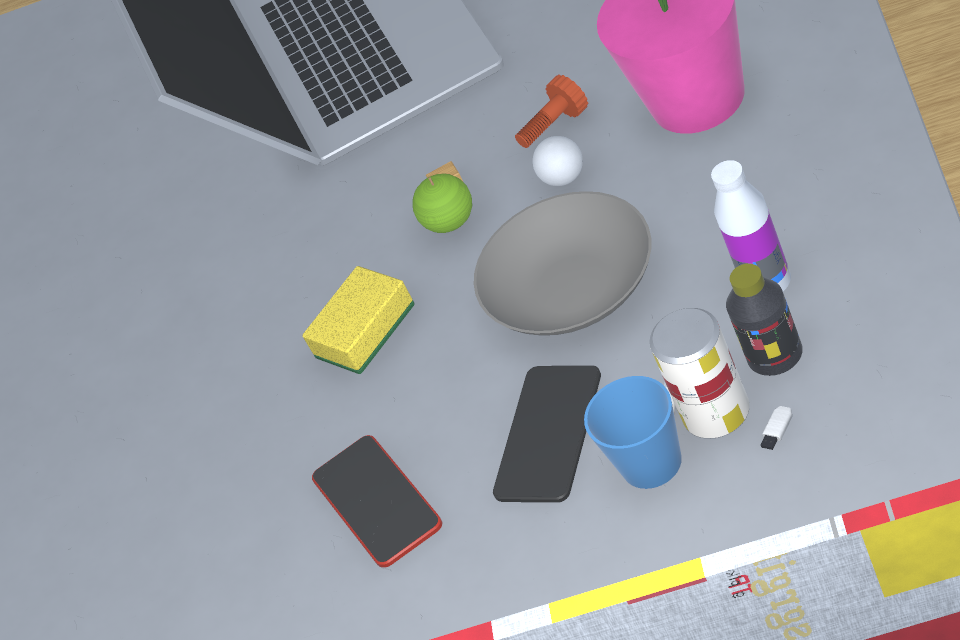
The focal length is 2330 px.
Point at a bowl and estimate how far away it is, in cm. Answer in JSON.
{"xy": [563, 263], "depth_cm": 240.5}
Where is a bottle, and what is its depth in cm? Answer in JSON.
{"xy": [762, 322], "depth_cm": 216.7}
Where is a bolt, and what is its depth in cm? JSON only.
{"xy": [558, 104], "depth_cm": 252.4}
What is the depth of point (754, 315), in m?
2.164
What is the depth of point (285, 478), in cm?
234.6
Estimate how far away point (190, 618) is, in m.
2.268
